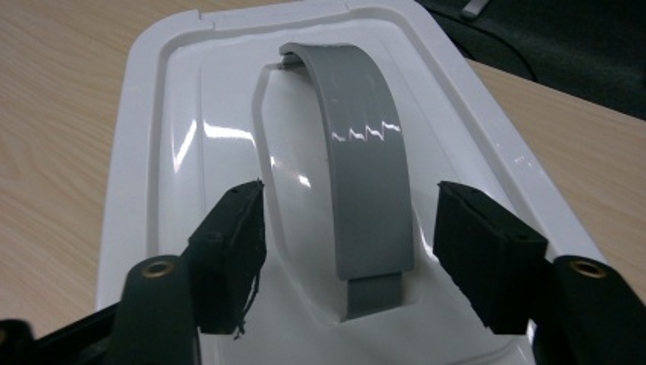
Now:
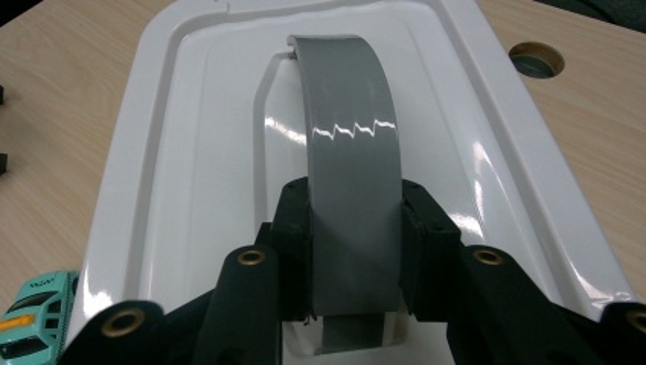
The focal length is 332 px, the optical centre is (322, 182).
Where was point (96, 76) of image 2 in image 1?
out of view
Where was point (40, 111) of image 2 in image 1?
out of view
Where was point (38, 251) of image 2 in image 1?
out of view
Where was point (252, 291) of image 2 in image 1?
on the gripper
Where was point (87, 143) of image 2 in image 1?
out of view
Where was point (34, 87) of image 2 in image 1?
out of view
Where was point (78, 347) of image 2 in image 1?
on the gripper
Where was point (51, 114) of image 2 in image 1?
out of view
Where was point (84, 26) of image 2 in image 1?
out of view
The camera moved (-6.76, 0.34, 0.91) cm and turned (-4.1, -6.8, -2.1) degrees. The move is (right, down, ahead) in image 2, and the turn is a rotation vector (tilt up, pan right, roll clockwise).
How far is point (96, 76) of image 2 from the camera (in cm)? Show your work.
Same point in image 1: out of view, so can't triangulate
Estimated depth ≈ 35.3 cm
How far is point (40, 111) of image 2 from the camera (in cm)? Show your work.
Same point in image 1: out of view, so can't triangulate
Estimated depth ≈ 33.7 cm
